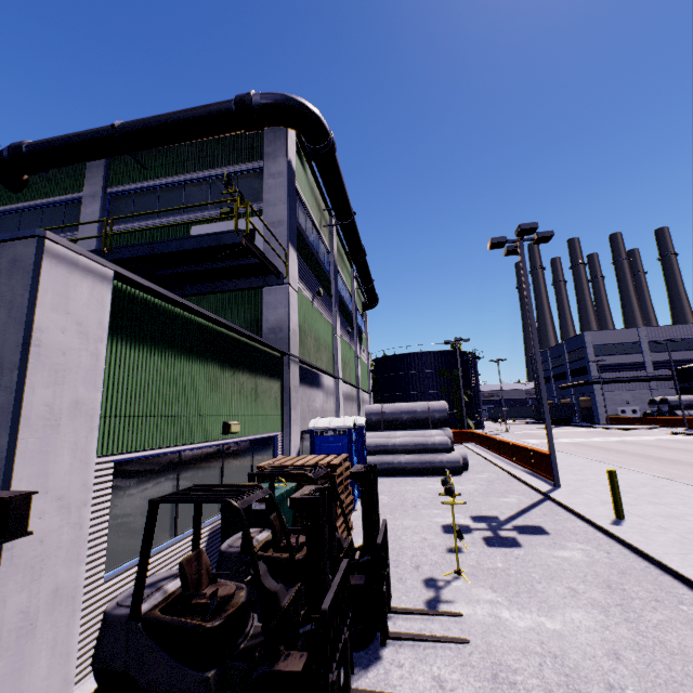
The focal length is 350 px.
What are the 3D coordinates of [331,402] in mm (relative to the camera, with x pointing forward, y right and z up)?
(18062, -762, -2907)

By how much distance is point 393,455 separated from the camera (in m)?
17.6

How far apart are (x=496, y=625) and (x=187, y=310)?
23.1 feet

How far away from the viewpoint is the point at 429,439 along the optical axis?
17859 millimetres

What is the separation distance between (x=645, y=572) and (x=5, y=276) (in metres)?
10.6

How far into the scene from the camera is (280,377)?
36.7ft

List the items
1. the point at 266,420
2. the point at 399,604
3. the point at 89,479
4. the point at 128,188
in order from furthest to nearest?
the point at 128,188
the point at 266,420
the point at 399,604
the point at 89,479

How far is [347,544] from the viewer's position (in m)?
5.33

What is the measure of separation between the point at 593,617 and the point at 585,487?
890 cm

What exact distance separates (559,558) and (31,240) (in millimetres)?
10015

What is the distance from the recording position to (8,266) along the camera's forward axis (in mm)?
3781

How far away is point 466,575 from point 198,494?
17.3 ft

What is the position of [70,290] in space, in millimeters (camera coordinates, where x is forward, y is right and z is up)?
(4066, -3234, 654)

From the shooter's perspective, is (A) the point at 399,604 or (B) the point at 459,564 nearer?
(A) the point at 399,604

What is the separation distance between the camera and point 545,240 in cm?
1450

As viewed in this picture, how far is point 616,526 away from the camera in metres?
8.27

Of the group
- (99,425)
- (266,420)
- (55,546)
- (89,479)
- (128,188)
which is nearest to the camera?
(55,546)

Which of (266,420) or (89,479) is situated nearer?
(89,479)

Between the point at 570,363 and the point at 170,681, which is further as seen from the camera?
the point at 570,363

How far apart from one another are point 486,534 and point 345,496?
11.9 ft

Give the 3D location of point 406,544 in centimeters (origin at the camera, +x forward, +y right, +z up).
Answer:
(815, 141, -465)

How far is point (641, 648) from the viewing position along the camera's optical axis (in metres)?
4.34

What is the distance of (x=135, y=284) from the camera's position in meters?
5.16
